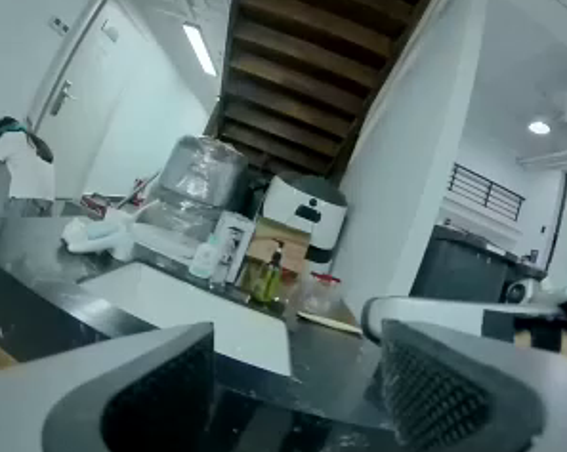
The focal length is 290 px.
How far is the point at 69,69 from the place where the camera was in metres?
2.024

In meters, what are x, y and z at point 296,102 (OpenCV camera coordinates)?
(0.111, -1.090, 2.376)

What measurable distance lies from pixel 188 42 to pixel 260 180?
2446 mm

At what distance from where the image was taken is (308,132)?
8.594 ft

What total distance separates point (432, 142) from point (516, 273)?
35.11 inches

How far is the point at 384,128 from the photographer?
1.962 meters

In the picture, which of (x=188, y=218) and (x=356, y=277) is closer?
(x=356, y=277)

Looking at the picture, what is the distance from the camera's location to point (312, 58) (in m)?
1.910

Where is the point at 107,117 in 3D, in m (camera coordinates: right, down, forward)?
(-2.013, -1.179, 2.862)

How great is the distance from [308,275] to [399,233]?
0.555 metres

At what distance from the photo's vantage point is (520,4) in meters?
1.012

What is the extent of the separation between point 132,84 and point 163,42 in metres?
0.713

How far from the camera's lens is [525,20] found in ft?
5.552

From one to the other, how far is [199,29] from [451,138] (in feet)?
9.506

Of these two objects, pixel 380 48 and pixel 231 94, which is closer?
pixel 380 48

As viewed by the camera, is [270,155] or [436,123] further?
[270,155]

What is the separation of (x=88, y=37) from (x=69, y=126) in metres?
0.875

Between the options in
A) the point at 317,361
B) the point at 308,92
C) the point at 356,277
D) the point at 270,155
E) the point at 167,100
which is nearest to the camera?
the point at 317,361

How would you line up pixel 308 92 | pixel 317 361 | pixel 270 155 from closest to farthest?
pixel 317 361, pixel 308 92, pixel 270 155

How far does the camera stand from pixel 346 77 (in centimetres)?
193.7

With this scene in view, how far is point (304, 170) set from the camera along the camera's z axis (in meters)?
2.898

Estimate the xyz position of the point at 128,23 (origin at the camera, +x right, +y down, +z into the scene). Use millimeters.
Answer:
(-1683, -2080, 2413)

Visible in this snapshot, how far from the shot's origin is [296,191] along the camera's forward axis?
5.795 feet
